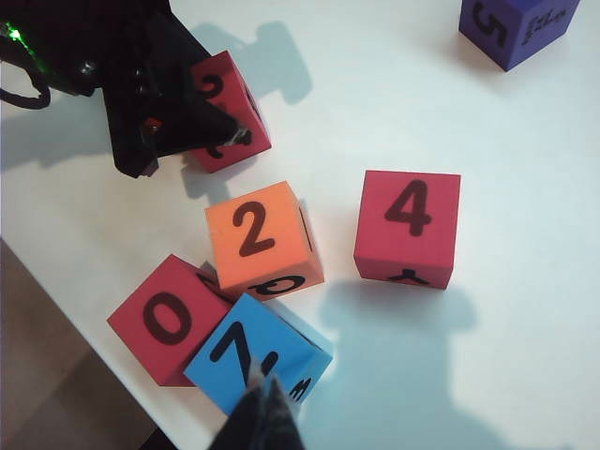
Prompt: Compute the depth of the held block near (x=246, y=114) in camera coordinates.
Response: 27.6 centimeters

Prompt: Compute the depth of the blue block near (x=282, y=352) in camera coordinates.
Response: 20.9 centimeters

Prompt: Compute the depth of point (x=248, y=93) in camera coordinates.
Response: 31.0 centimeters

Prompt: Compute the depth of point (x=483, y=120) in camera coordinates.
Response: 28.3 centimeters

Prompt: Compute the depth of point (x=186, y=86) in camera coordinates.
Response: 22.0 centimeters

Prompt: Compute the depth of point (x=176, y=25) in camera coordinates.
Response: 26.9 centimeters

